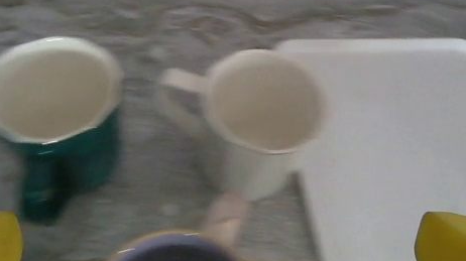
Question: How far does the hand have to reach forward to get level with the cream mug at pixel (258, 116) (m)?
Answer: 0.176 metres.

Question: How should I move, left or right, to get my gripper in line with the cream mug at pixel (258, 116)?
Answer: Right.

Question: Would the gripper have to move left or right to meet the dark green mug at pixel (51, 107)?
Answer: Left.

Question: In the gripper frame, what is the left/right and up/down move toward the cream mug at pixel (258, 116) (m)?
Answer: Right 0.029 metres; down 0.069 metres.

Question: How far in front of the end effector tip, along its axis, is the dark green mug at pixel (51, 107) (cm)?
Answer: 15.4 centimetres.

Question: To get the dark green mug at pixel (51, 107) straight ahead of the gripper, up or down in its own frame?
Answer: Down.

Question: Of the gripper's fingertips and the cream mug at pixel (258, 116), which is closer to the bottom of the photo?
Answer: The gripper's fingertips.

